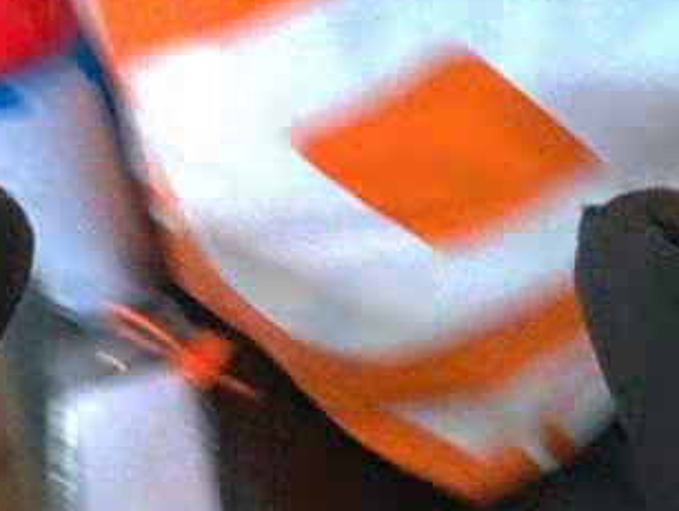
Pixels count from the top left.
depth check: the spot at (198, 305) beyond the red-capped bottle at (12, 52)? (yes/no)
yes

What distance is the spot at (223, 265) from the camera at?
Depth: 0.277m.

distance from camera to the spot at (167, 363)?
0.382m.

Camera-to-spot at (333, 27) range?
Depth: 0.201m.

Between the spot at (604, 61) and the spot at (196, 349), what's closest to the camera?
The spot at (604, 61) is nearer.

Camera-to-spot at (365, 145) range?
Roughly 0.223m.

